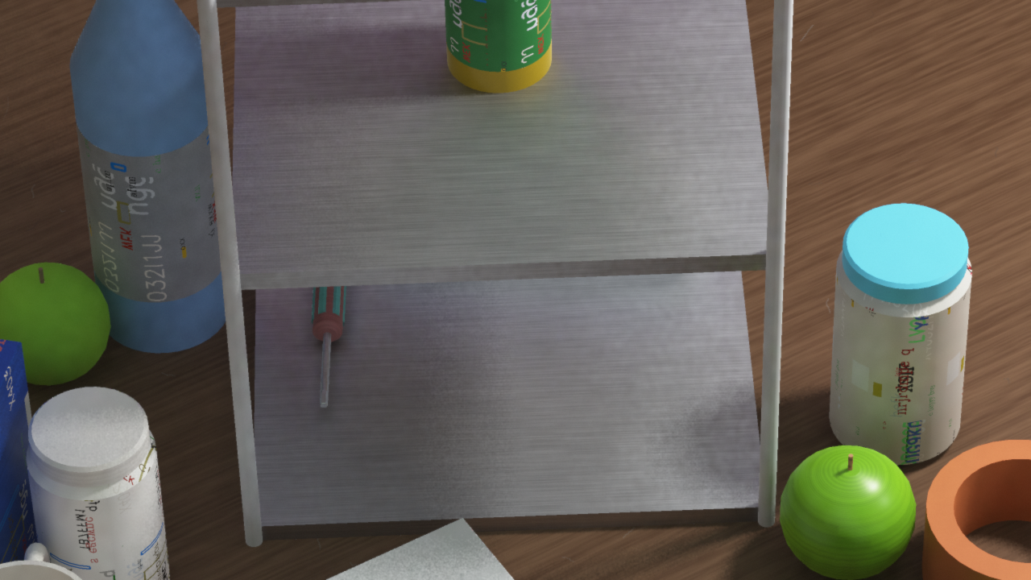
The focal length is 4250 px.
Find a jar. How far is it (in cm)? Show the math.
Position in the image: (900, 333)
Opposite edges: (889, 459), (909, 204)
Size in the image = √((909 - 889)² + (459 - 204)²) = 256 px
True size ≈ 14.5 cm
Depth = focal length × true size / size in the image = 4250 × 14.5 / 256 = 240.7 cm
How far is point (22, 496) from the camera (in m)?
2.252
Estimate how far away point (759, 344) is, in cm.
241.6
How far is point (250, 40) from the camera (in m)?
2.308
